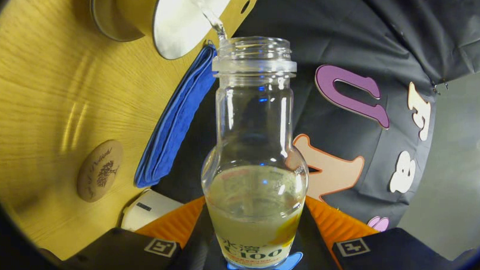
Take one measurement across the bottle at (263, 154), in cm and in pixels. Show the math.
Actual span ≈ 4.9 cm
Opposite edges: (211, 150), (302, 157)
Span in pixels = √((302 - 211)² + (157 - 150)²) = 91 px
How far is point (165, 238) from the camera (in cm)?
7.0
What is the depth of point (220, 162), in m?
0.09
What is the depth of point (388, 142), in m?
0.70
